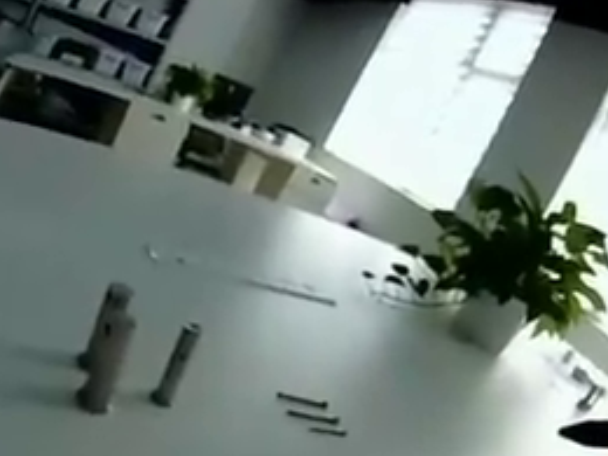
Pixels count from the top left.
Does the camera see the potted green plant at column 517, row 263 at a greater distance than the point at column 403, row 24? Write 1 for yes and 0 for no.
0

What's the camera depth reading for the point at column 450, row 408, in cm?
57.0

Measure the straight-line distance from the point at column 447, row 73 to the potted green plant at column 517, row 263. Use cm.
314.8

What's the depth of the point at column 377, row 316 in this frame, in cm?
77.8

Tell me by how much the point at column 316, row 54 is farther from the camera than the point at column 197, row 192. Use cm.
411.8

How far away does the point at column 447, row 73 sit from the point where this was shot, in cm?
369.1

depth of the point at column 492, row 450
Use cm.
51.5

